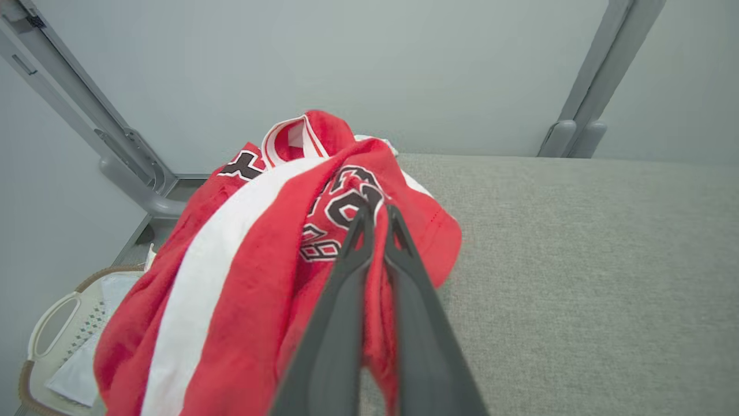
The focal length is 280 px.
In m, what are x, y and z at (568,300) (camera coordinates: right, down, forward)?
(0.142, 0.073, 0.197)

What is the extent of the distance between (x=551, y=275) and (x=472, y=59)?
393 mm

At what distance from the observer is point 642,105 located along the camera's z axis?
49.2cm

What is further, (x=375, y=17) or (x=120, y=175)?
(x=120, y=175)

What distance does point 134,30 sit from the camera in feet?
1.618

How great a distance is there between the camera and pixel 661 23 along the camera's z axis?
394 millimetres

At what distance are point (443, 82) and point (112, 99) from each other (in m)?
0.736

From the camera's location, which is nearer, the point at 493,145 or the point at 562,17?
the point at 562,17

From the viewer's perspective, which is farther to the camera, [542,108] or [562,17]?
[542,108]

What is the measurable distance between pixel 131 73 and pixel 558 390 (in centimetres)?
82.2

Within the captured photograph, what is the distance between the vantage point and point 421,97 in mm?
535

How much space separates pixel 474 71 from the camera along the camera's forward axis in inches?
19.06

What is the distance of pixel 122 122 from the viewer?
0.649 m

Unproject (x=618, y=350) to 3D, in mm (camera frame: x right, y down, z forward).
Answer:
(160, 98, 173)

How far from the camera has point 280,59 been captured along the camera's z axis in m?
0.509

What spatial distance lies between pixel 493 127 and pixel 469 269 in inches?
17.04

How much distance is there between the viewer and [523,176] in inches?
11.32
